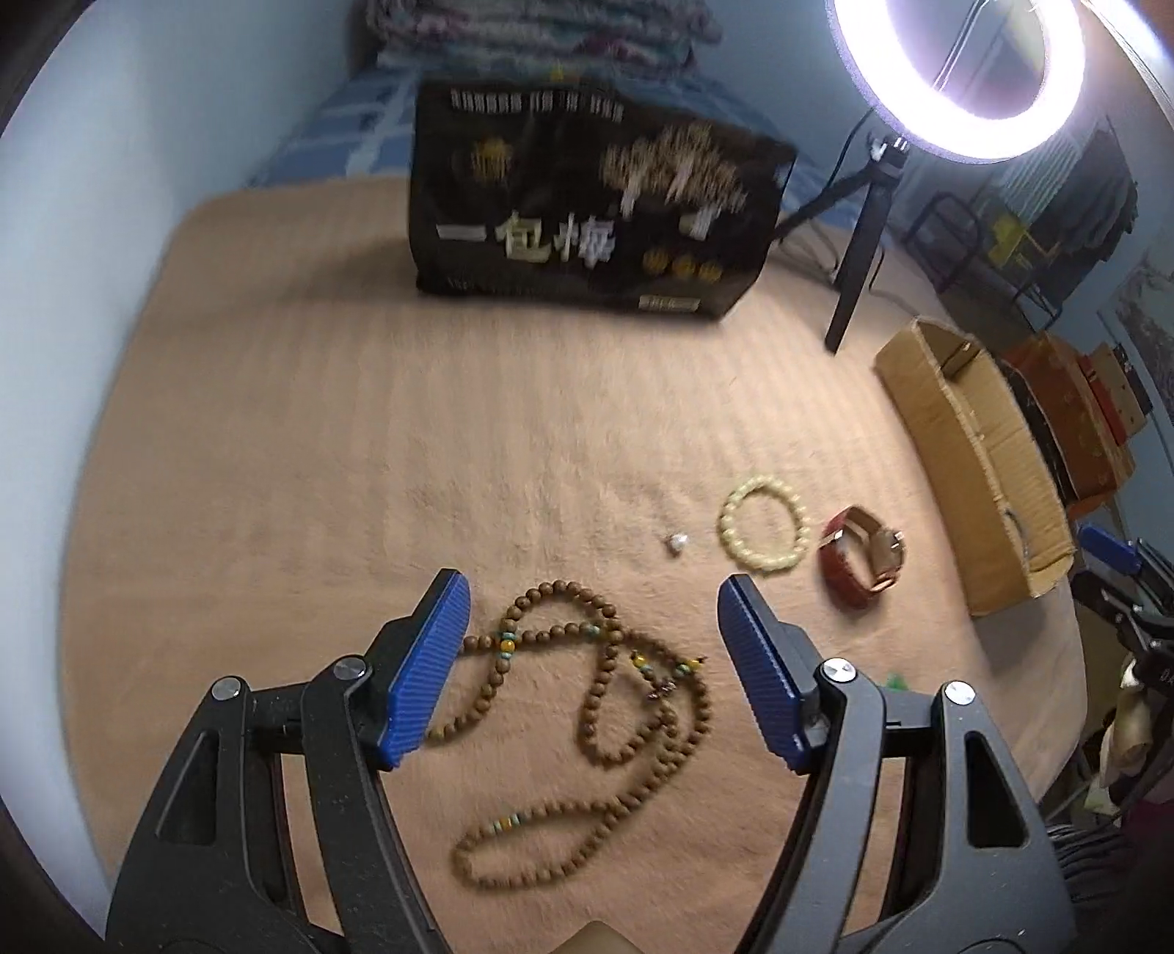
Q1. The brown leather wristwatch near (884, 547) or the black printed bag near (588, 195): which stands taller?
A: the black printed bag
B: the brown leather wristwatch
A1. A

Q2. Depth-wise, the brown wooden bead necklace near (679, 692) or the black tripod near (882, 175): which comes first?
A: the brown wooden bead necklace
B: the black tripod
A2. A

